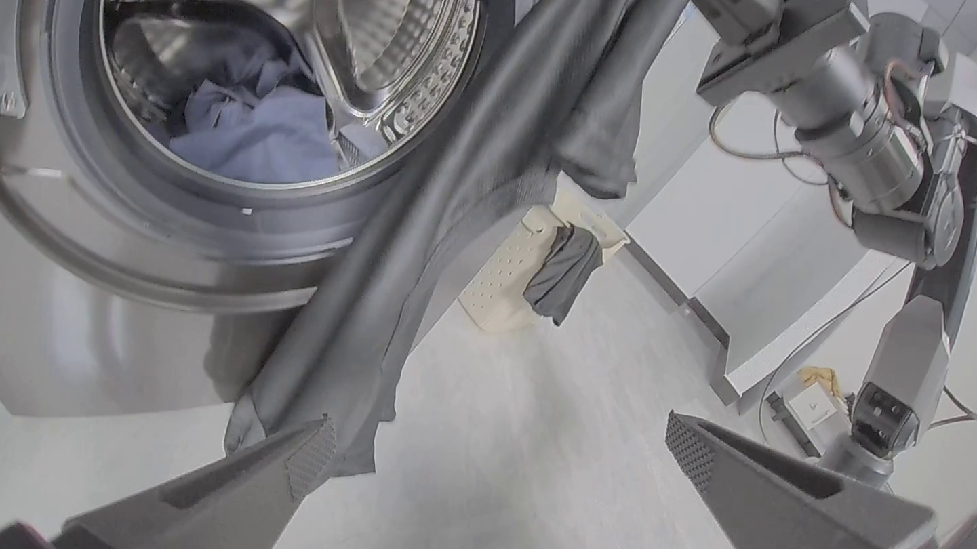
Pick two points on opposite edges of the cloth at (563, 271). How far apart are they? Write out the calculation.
True span ≈ 20.2 cm
Edges: (537, 313), (589, 232)
Span in pixels = √((589 − 537)² + (313 − 232)²) = 96 px
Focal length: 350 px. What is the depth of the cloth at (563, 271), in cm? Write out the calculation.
Depth = focal length × true span / span in pixels = 350 × 20.2 / 96 = 73.6 cm
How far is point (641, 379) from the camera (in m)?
1.16
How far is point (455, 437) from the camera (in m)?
0.58
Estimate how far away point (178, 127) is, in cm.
30.7
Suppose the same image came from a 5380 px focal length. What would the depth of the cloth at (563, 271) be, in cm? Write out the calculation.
Depth = focal length × true span / span in pixels = 5380 × 20.2 / 96 = 1132.0 cm
